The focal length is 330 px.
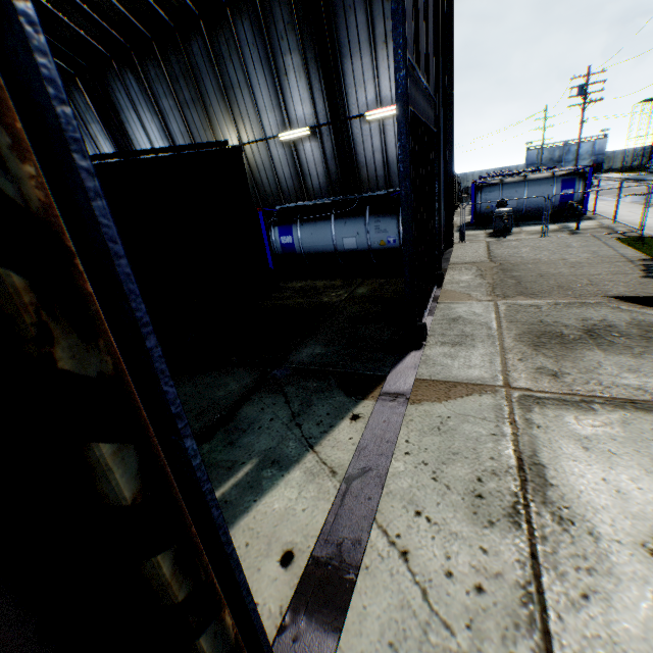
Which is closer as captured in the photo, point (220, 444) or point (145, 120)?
point (220, 444)

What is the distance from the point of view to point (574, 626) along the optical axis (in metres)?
2.49

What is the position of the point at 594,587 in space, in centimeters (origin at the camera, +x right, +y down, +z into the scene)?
(221, 215, 270)

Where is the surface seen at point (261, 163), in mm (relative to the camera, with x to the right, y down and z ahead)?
(-3355, -8427, 16906)

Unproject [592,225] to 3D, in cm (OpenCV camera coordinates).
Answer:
(1473, -557, 1809)

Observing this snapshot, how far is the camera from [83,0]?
533 inches

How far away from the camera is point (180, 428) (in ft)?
4.14

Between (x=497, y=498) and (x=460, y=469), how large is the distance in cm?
48

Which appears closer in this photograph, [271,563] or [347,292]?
[271,563]

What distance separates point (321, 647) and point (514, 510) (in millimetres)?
2235

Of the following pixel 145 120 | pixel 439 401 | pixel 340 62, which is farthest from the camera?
pixel 145 120

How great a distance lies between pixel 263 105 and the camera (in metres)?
15.2

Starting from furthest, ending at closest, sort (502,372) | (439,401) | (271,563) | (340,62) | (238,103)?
(238,103) > (340,62) > (502,372) > (439,401) > (271,563)

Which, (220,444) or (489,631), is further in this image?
(220,444)

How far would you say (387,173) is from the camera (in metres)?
15.1

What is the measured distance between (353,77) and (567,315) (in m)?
12.4

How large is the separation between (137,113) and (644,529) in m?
23.7

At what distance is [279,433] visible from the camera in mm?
5012

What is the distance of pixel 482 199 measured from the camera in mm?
23266

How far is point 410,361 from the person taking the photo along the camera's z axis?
6324 millimetres

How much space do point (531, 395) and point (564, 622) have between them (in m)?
3.06

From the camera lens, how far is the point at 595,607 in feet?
8.45

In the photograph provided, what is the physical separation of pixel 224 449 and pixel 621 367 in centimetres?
644
